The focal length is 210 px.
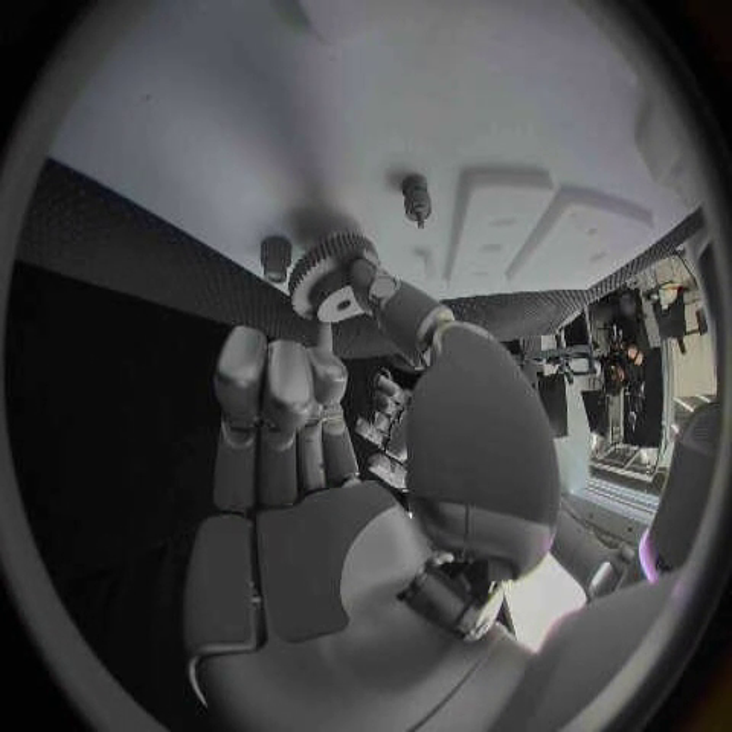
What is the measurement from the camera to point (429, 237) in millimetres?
129

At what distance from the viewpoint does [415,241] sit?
13.5 centimetres

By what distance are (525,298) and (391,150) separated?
278 millimetres

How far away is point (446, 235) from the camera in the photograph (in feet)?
0.416

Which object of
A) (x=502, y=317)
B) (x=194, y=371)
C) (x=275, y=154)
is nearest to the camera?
(x=275, y=154)

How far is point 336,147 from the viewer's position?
0.069m

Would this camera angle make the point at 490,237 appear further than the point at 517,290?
No

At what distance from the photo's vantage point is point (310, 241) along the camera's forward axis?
13.0 centimetres

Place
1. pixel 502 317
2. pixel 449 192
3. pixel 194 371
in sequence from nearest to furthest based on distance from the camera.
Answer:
pixel 449 192 < pixel 502 317 < pixel 194 371

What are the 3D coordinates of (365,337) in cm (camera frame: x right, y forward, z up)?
(1.0, 42.6, 4.5)

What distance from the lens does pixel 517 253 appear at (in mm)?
129

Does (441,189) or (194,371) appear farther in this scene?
(194,371)

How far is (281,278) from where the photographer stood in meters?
0.128

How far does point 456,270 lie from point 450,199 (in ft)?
0.241

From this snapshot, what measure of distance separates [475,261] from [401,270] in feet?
0.209

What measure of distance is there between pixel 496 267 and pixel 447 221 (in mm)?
77

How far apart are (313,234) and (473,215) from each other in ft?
0.329

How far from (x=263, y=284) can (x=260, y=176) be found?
0.121 metres

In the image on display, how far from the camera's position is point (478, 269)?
0.157m

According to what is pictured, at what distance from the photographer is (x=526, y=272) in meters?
0.156

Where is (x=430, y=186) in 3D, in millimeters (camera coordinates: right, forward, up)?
(37, 89, 75)

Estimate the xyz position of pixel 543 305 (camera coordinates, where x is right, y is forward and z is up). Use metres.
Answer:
(0.303, 0.256, 0.078)

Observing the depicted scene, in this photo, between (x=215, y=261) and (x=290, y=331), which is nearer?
(x=215, y=261)
